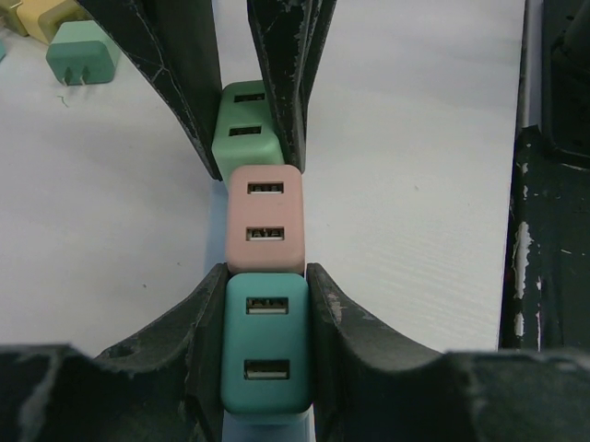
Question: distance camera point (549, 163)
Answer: 0.247 m

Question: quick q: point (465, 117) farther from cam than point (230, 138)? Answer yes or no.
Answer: yes

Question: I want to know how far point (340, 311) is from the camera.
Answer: 0.097 m

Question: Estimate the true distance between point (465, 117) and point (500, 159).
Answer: 0.040 m

